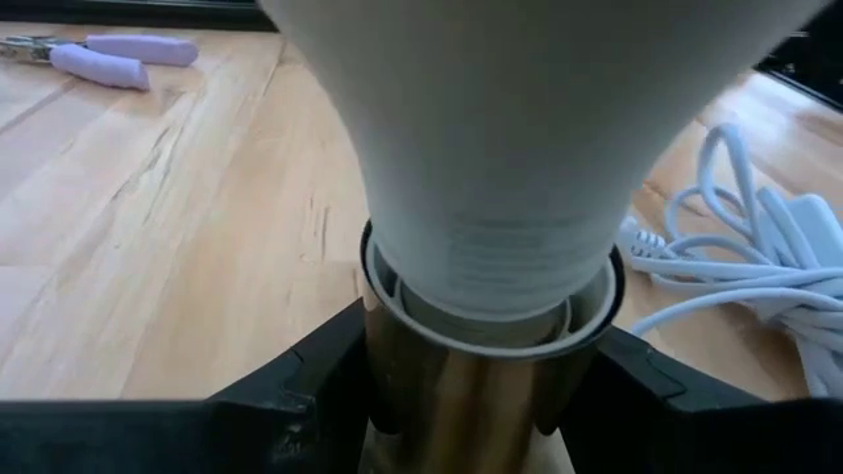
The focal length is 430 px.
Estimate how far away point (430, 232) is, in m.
0.06
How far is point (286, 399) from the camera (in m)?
0.06
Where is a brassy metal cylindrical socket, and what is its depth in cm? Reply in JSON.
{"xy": [478, 379], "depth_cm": 6.8}
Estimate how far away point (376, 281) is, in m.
0.07
